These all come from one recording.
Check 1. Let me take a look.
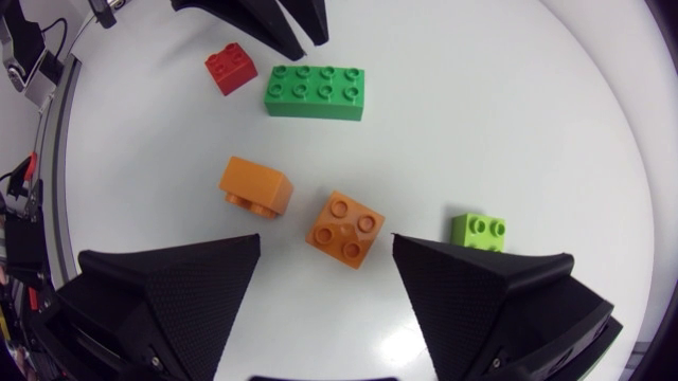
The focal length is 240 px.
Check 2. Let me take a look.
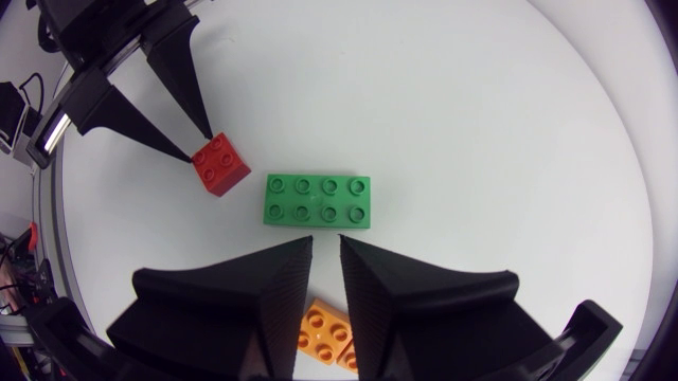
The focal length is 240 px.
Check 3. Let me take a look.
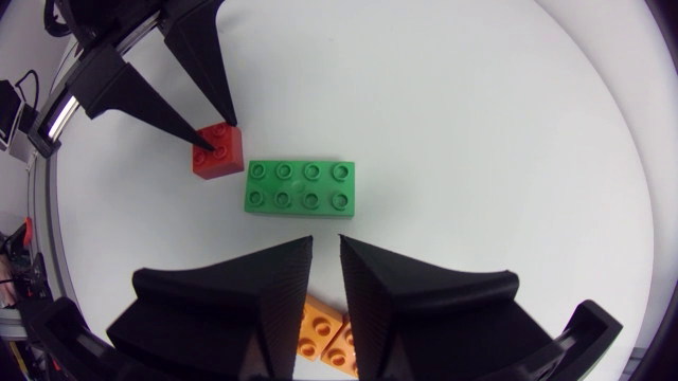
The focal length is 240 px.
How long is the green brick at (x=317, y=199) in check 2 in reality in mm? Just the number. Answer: 62
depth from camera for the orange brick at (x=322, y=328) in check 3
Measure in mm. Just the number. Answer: 115
